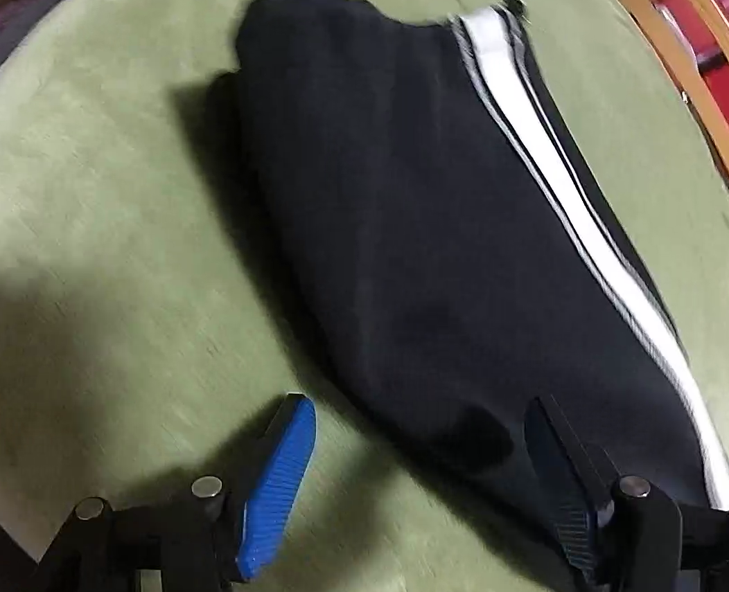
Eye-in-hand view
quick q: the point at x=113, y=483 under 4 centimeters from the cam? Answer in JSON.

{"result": false}

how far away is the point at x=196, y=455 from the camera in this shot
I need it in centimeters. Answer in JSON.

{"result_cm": 10.4}

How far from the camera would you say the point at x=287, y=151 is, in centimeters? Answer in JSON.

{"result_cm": 12.5}

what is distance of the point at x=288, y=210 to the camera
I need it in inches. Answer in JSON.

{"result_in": 4.9}

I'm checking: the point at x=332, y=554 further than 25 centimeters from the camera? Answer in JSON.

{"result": false}

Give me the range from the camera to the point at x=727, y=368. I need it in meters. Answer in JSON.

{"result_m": 0.434}

